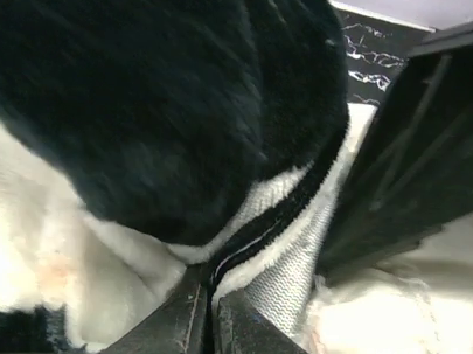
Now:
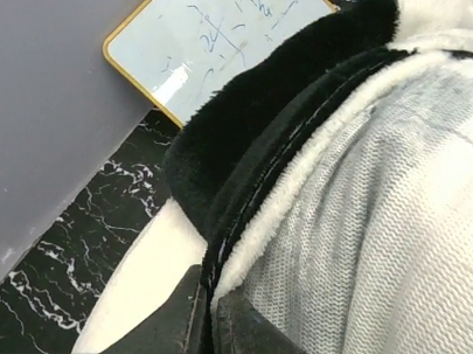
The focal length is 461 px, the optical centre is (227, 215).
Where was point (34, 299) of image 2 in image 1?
out of view
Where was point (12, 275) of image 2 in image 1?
out of view
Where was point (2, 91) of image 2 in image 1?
out of view
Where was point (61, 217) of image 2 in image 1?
out of view
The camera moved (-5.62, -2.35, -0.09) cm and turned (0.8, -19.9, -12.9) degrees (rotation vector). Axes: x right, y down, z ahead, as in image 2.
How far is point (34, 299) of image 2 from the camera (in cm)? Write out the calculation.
Same point in image 1: out of view, so can't triangulate
Depth by eye ≈ 63.3 cm
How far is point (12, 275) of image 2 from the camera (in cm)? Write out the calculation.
Same point in image 1: out of view, so can't triangulate
Depth by eye ≈ 65.8 cm
